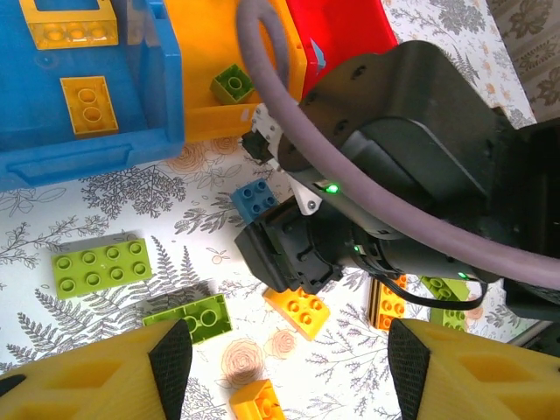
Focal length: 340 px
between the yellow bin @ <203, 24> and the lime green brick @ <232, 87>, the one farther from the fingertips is the yellow bin.
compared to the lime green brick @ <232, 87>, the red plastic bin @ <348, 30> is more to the right in this shot.
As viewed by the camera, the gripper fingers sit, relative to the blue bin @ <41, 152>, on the right.
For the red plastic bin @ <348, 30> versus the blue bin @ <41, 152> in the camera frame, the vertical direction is up.
